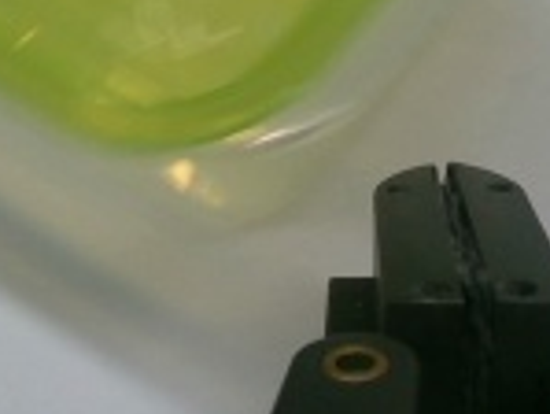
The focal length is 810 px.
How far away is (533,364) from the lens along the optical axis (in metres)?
0.07

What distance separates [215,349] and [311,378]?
0.242 ft

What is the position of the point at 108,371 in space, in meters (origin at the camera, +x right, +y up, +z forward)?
(-0.028, -0.028, 0.143)

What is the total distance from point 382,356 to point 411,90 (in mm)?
98

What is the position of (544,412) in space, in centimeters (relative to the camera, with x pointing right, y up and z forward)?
(2.5, -1.9, 7.2)

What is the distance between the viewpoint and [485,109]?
0.510 feet

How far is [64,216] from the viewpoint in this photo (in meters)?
0.16

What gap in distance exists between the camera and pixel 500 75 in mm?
158

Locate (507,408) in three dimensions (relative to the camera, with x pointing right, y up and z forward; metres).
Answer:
(0.022, -0.019, 0.074)

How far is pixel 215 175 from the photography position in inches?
6.29

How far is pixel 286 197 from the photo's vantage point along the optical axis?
155 millimetres

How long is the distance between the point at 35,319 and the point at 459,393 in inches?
3.72

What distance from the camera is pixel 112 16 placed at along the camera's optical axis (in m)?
0.16

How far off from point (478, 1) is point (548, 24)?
0.02 m

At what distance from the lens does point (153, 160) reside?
0.16 m

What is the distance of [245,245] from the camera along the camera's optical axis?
151mm
